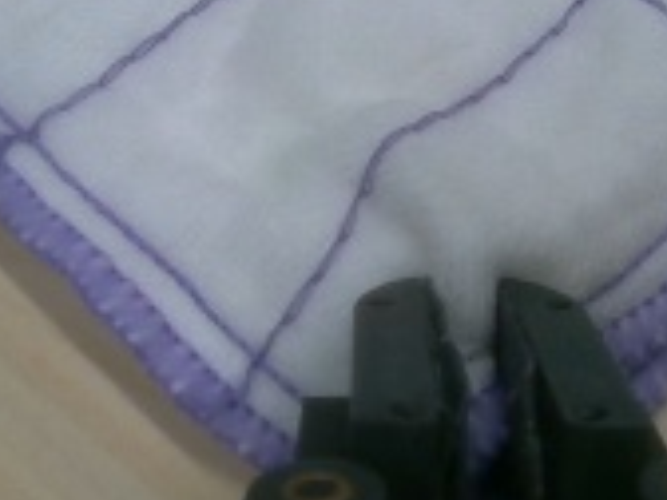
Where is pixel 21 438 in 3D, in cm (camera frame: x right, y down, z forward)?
(-4.2, 2.6, 11.7)

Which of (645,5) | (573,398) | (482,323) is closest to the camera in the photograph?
(573,398)

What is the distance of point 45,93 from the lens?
123mm

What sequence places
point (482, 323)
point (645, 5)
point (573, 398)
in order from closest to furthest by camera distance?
point (573, 398), point (482, 323), point (645, 5)

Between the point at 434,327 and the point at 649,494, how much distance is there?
0.030m

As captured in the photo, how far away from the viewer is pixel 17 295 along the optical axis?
0.125 meters

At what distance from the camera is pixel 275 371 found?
0.096 meters

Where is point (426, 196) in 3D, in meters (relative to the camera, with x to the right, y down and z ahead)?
(0.011, -0.006, 0.102)

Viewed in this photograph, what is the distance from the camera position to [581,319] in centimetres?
8.7

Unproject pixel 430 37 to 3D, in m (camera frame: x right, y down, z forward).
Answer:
(0.014, -0.029, 0.120)

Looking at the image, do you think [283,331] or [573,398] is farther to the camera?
[283,331]

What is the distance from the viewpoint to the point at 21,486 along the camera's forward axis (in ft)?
0.376

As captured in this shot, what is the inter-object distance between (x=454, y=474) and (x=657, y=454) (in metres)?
0.021

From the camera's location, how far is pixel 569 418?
0.235 feet

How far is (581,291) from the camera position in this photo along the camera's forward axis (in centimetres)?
9.6

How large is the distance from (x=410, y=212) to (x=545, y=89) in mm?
26

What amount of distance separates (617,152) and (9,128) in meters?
0.079

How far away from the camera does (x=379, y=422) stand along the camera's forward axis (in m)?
0.074

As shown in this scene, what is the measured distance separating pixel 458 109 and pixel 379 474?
2.16 inches

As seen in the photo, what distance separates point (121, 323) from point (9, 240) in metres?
0.025

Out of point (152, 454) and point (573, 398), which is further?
point (152, 454)

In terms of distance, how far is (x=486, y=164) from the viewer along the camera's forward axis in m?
0.105

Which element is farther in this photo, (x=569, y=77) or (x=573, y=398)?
(x=569, y=77)
